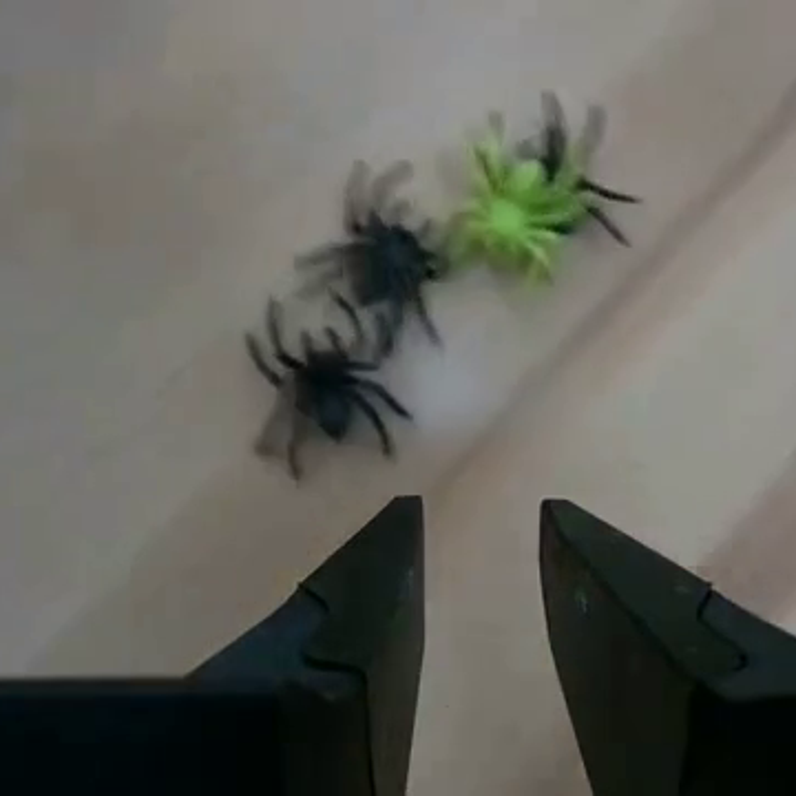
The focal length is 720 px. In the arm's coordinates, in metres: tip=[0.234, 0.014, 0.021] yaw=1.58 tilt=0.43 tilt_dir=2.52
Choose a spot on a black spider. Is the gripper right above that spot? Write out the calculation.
Black spider: pixel (328, 394)
Spot straight below the gripper: (432, 502)
Offset right in the image ≈ -0.020 m
Offset up in the image ≈ 0.020 m
Image right, in the arm's axes = (cos(yaw), sin(yaw)) = (cos(1.58), sin(1.58)) = (-0.009, 1.000)
Image up, in the arm's axes = (-sin(yaw), cos(yaw)) = (-1.000, -0.009)
Move = offset right · image right + offset up · image up = -0.020 · (-0.009, 1.000) + 0.020 · (-1.000, -0.009) = (-0.020, -0.020) m
Target = tip + move = (0.234, 0.014) + (-0.020, -0.020) = (0.214, -0.006) m
Distance to move = √((-0.020)² + (-0.020)²) = 0.028 m
Lined up (within 0.02 m)? 0.028 ≥ 0.02, so no
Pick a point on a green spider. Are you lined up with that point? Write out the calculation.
Green spider: pixel (525, 208)
Spot straight below the gripper: (432, 502)
Offset right in the image ≈ 0.018 m
Offset up in the image ≈ 0.056 m
Image right, in the arm's axes = (cos(yaw), sin(yaw)) = (cos(1.58), sin(1.58)) = (-0.009, 1.000)
Image up, in the arm's axes = (-sin(yaw), cos(yaw)) = (-1.000, -0.009)
Move = offset right · image right + offset up · image up = 0.018 · (-0.009, 1.000) + 0.056 · (-1.000, -0.009) = (-0.056, 0.017) m
Target = tip + move = (0.234, 0.014) + (-0.056, 0.017) = (0.178, 0.031) m
Distance to move = √((-0.056)² + 0.017²) = 0.059 m
Lined up (within 0.02 m)? 0.059 ≥ 0.02, so no
